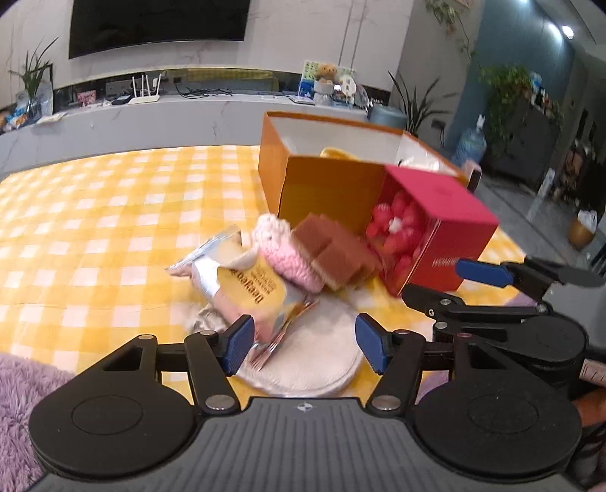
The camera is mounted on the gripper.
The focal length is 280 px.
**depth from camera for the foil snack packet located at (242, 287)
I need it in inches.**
Looks like 9.2 inches.

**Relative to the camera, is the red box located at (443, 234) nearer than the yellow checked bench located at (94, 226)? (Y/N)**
Y

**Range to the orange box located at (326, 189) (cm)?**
Close to 33.2 centimetres.

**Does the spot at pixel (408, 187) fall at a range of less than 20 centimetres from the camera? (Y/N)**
N

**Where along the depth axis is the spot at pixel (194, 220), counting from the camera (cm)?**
I'd say 37.6 centimetres.

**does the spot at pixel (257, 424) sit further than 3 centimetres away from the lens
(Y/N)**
Y

